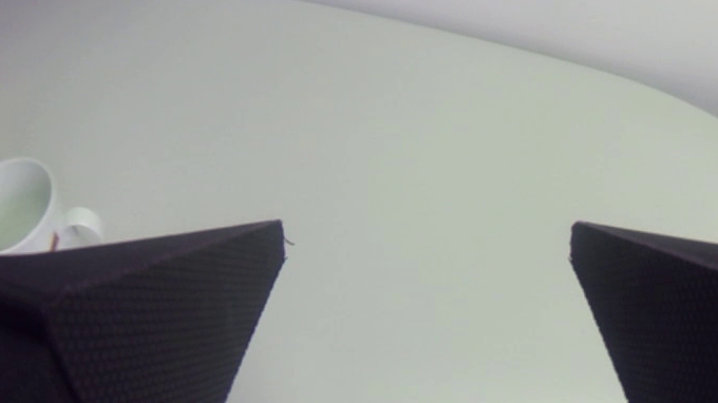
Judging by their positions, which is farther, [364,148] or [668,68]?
[668,68]

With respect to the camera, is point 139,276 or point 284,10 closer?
point 139,276

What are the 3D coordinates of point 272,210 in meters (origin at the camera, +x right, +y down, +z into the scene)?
(-0.071, 0.009, 0.396)

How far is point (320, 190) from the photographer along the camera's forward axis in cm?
41.2

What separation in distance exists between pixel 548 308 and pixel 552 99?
26.8 centimetres

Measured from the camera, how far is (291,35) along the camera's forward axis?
0.564m

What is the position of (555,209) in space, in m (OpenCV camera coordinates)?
(0.172, 0.011, 0.405)

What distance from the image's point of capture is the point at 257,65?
521mm

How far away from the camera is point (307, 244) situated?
0.377 m

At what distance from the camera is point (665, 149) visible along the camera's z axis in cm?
45.9

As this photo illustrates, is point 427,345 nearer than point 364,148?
Yes

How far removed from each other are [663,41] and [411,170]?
1.258ft

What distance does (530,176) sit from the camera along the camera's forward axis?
0.429 meters

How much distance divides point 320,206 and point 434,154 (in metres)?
0.121

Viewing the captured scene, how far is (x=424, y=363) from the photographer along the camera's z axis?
317 mm

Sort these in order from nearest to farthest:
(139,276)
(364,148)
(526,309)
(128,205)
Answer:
(139,276) → (526,309) → (128,205) → (364,148)

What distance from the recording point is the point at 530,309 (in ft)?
1.126

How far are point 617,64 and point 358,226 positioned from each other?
1.381 ft

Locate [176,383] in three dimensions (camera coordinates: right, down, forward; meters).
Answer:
(-0.031, 0.032, 0.074)

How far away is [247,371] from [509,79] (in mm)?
420

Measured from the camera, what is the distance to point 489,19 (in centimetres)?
56.6

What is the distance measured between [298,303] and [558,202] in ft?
0.794

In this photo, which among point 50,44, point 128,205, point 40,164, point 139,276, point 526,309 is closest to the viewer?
point 139,276
